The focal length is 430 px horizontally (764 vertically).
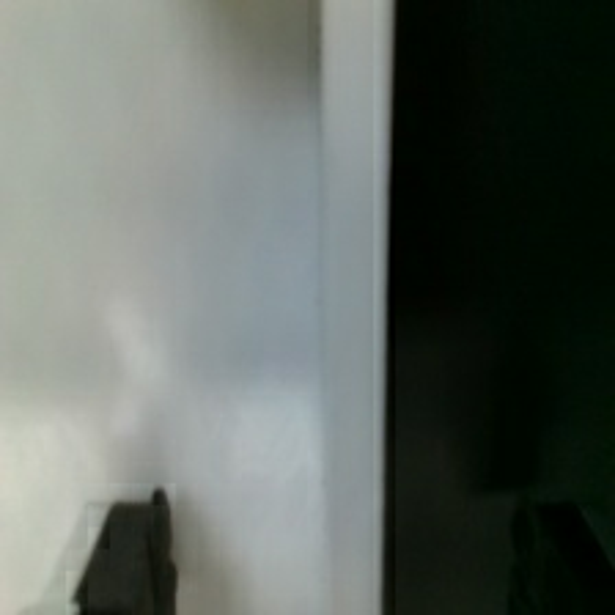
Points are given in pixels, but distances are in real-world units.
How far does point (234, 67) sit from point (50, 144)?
0.101 feet

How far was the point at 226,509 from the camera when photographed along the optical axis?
85 millimetres

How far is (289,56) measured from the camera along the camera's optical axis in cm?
6.8

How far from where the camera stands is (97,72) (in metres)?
0.07

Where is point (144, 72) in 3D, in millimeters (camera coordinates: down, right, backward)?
(-20, -26, -68)

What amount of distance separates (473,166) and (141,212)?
5.4 cm

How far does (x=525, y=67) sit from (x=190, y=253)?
0.184 feet

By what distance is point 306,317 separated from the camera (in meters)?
0.07

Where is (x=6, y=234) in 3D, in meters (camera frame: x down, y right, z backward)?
(-0.006, -0.051, -0.073)

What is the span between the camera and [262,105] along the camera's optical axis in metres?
0.07

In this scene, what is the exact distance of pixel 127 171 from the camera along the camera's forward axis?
71mm

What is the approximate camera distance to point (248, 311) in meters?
0.08

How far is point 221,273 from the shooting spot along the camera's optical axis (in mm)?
75

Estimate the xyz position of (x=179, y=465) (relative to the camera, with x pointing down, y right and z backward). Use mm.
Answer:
(17, -24, -78)

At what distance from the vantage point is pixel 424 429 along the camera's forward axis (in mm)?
76

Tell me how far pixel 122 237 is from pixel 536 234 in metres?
0.07
